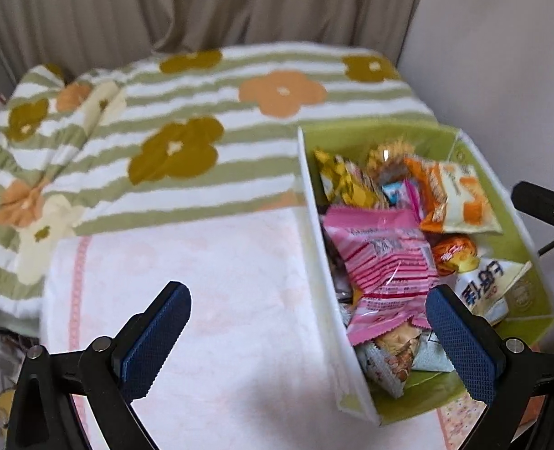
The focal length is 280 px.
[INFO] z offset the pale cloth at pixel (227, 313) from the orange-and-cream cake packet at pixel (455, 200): 9.5 cm.
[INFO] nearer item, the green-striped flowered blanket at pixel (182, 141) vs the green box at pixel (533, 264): The green box.
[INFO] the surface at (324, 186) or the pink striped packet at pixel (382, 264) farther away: The surface at (324, 186).
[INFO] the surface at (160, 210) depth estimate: 63.7 cm.
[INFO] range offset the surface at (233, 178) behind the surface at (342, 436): 45.2 cm.
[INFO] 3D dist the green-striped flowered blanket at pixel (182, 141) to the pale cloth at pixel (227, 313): 60.4 cm.
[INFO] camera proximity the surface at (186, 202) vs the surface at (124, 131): The surface at (186, 202).
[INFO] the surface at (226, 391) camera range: 28.8 cm.
